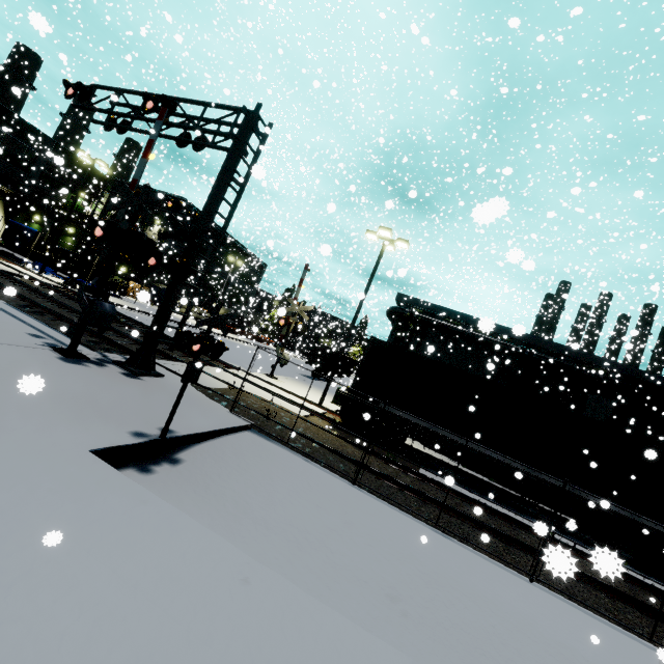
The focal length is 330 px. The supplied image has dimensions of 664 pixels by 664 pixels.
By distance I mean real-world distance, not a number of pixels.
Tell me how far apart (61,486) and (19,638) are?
1.94 m

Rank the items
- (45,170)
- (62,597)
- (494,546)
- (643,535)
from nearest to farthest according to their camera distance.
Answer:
(62,597) < (494,546) < (643,535) < (45,170)

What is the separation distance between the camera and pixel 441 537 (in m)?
7.35

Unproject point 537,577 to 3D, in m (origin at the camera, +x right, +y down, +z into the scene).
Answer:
(4.45, 5.30, 7.17)

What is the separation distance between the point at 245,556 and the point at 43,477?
2.57 meters

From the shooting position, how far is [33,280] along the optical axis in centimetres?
2080

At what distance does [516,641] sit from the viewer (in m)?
4.95

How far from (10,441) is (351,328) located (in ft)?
47.9

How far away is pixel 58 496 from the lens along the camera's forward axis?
12.3 feet

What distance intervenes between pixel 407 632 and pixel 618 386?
29.1 m

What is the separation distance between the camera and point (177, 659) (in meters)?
2.59

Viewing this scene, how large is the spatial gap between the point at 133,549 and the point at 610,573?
4163mm

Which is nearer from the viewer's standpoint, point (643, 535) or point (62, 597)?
point (62, 597)

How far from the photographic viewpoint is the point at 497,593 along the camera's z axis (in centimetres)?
592

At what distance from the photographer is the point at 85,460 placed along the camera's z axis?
15.1 feet

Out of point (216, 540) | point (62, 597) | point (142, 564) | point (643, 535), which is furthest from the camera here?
point (643, 535)

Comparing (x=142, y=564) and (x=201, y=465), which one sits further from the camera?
(x=201, y=465)

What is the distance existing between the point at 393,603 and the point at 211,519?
302 centimetres

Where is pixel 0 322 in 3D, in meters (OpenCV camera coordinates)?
(-10.28, -0.31, 10.30)

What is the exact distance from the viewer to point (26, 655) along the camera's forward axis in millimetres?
2230

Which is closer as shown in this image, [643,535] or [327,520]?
[327,520]

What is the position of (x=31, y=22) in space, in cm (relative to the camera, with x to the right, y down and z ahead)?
(-269, -277, 297)

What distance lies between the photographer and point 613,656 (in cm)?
546
